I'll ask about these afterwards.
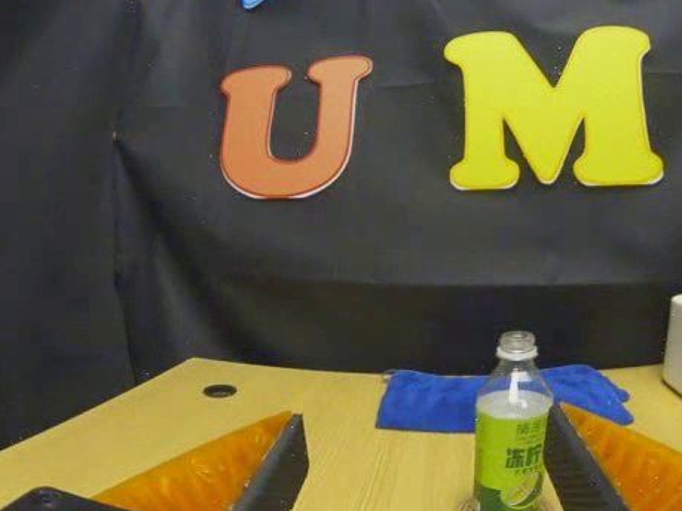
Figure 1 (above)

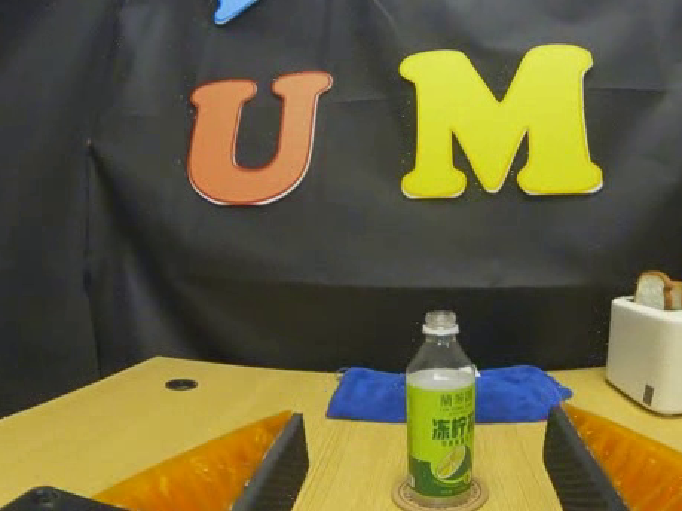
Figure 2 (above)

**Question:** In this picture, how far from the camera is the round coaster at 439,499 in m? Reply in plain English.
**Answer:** 0.358 m from the camera.

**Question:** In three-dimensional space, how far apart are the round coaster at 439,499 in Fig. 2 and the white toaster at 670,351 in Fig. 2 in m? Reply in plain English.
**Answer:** approx 0.334 m

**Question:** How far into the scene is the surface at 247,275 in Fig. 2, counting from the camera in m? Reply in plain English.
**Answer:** Roughly 0.815 m.

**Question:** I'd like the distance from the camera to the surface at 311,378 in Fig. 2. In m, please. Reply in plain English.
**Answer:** The camera is 0.759 m from the surface at 311,378 in Fig. 2.

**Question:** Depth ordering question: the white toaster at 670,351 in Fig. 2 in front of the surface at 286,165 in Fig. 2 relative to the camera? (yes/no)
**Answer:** yes

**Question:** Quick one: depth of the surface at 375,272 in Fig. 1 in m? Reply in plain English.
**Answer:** 0.721 m from the camera.

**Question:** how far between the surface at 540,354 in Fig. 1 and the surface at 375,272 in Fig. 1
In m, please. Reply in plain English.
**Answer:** That's roughly 0.290 m.

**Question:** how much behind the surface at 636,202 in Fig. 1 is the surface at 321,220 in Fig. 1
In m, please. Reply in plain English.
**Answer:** The surface at 321,220 in Fig. 1 is 0.185 m farther back.

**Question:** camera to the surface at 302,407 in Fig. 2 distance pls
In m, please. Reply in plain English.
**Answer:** It's 0.626 m away.

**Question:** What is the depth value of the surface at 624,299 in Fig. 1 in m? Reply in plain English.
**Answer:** Roughly 0.594 m.

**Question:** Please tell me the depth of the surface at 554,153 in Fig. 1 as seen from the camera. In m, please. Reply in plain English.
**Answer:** Depth: 0.620 m.

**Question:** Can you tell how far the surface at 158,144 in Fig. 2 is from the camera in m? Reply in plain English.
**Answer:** Estimated at 0.895 m.

